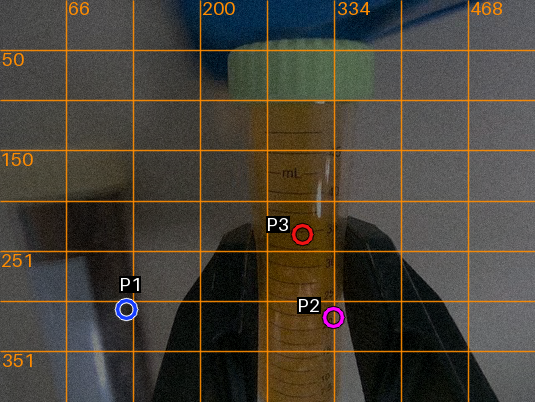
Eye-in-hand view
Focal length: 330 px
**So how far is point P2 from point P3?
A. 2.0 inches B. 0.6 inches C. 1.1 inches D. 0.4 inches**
C.

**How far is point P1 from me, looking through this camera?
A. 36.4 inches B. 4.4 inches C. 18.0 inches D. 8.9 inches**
B.

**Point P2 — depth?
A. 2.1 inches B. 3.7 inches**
B.

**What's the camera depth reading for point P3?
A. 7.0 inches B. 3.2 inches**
B.

